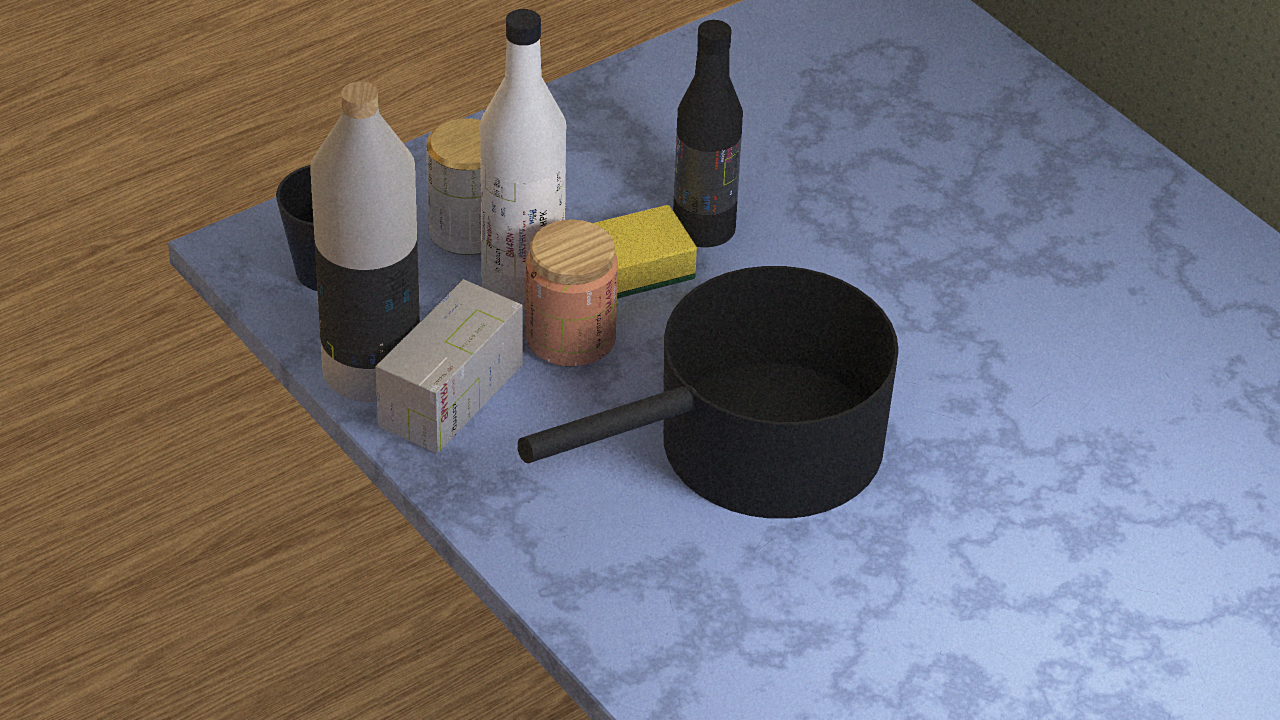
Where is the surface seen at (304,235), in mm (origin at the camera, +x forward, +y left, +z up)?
(2755, 302, 112)

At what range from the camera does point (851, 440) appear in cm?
257.5

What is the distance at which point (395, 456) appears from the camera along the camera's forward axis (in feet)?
8.719

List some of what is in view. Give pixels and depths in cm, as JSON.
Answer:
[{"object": "bottle", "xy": [709, 143], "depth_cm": 278.8}]

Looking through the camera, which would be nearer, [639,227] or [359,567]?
[639,227]

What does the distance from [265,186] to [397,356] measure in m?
1.668

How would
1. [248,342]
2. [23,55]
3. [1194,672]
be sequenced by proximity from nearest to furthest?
[1194,672]
[248,342]
[23,55]

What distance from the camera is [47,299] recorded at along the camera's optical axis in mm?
4079

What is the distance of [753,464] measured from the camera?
257.2 cm

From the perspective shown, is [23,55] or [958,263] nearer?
[958,263]

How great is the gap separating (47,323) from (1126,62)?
1.654 m

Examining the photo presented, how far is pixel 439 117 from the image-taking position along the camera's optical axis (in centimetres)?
438.7

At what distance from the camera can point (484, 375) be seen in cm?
268.4

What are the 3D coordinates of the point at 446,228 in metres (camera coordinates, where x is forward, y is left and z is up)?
(2.834, 0.179, 0.122)

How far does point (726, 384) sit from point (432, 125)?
1722 millimetres

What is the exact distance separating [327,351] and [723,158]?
40.9 cm

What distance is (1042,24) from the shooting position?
10.129 ft

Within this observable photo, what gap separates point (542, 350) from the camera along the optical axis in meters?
2.738
